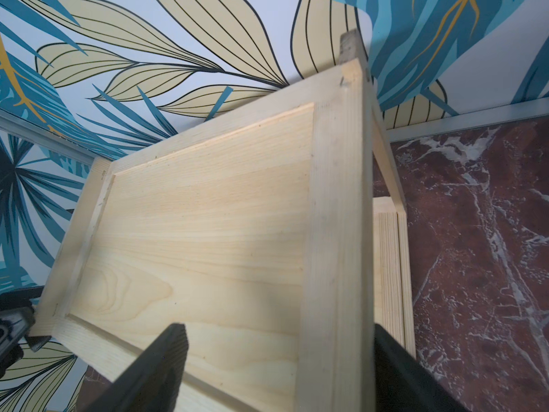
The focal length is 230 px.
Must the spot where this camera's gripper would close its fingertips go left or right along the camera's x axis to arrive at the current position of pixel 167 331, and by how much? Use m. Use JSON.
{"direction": "left", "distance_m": 0.040}

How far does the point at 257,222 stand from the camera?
0.447ft

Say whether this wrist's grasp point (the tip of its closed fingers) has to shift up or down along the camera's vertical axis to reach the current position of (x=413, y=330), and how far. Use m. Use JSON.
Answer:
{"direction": "down", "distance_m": 0.067}

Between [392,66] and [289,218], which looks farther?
[392,66]

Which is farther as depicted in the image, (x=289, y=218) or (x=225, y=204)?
(x=225, y=204)

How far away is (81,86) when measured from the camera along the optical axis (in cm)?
37.9

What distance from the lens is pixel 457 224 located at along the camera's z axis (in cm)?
25.7

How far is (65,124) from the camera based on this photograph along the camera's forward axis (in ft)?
1.655

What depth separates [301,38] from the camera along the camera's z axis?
251 mm

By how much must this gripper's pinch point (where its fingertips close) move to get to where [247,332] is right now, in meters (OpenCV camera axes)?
(-0.014, 0.010, 0.022)

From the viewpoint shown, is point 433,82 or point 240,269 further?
point 433,82

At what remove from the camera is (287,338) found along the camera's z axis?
106mm

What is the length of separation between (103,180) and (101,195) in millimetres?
19

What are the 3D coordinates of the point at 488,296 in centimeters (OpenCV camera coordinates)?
(20.8, 8.1, 22.7)

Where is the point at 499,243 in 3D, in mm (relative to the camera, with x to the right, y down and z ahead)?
(225, 35, 234)

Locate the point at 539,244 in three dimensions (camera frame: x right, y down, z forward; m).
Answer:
(0.248, 0.033, 0.219)

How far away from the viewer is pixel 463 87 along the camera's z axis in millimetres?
272

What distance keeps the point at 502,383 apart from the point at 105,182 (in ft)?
1.433

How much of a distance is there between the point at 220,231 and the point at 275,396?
8.7 centimetres

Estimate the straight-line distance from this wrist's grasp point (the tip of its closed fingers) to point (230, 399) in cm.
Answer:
4.5

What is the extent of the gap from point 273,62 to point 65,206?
25.17 inches

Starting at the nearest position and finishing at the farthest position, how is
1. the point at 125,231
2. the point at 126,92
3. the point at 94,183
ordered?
the point at 125,231 < the point at 94,183 < the point at 126,92

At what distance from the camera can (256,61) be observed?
0.938 ft

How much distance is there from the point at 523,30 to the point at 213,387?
36.2 centimetres

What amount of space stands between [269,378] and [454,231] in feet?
0.835

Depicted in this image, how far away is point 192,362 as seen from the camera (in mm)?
132

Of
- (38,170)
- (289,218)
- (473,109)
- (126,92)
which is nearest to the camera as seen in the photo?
(289,218)
